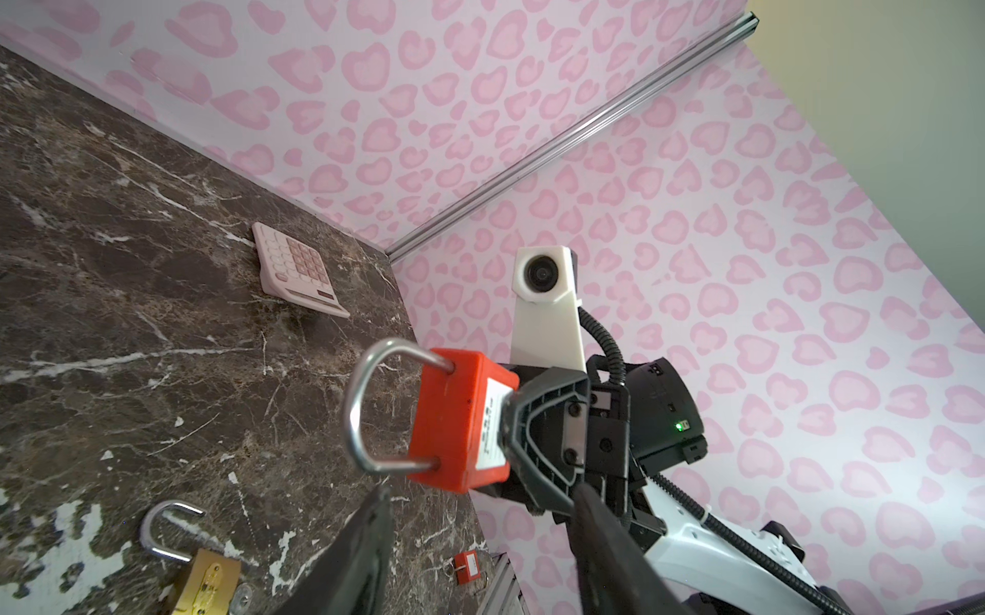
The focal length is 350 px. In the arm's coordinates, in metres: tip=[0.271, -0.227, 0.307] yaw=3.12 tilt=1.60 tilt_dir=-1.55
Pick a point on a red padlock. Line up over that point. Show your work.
Red padlock: at (458, 421)
Going straight down, the gripper lands: below the image
Gap right in the image ≈ -0.013 m
Gap up in the image ≈ 0.017 m
Image right, in the arm's axes = (cos(yaw), sin(yaw)) = (cos(3.12), sin(3.12)) = (-1.000, 0.022)
Image up, in the arm's axes = (-sin(yaw), cos(yaw)) = (-0.022, -1.000)
Move = gap right · image right + gap up · image up = -0.013 · (-1.000, 0.022) + 0.017 · (-0.022, -1.000) = (0.013, -0.017) m
Target = tip + move = (0.271, -0.227) + (0.013, -0.017) = (0.284, -0.244) m
Length of the move = √(0.013² + (-0.017)²) = 0.021 m
Already lined up (within 0.02 m)? 0.021 ≥ 0.02, so no
